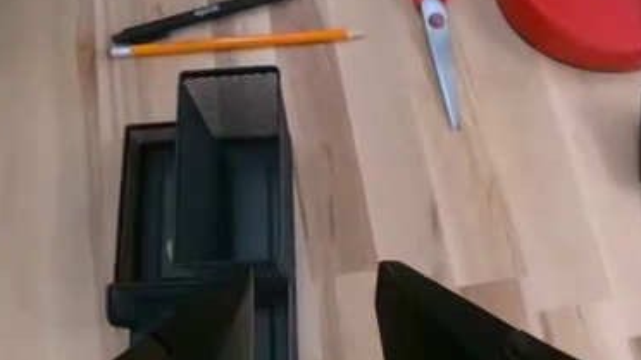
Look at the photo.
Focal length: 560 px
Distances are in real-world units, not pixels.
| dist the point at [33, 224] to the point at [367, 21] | 27.7 cm |
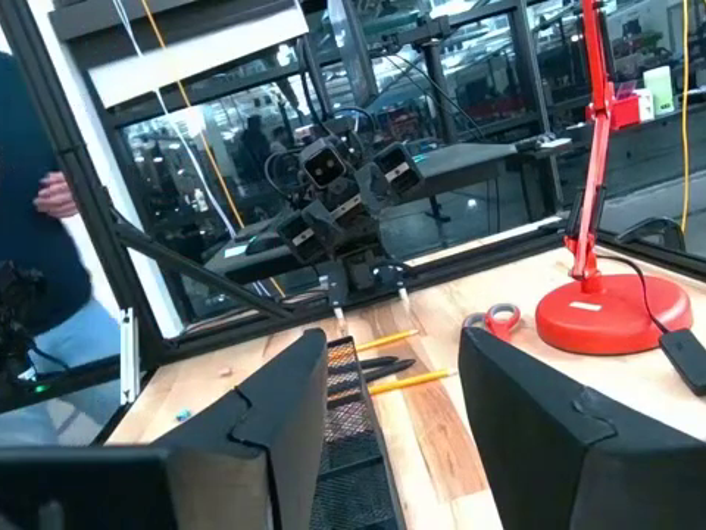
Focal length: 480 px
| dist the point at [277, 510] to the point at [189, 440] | 1.5 cm |
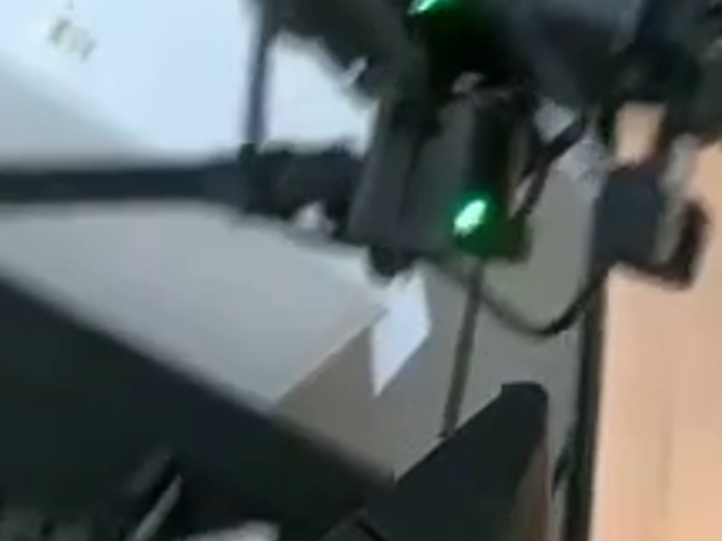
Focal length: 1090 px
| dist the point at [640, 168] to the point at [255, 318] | 302.0 cm |
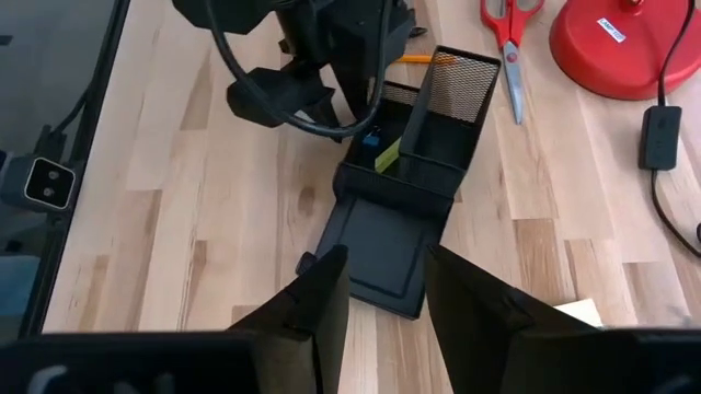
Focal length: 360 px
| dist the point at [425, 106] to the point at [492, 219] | 12.7 cm |
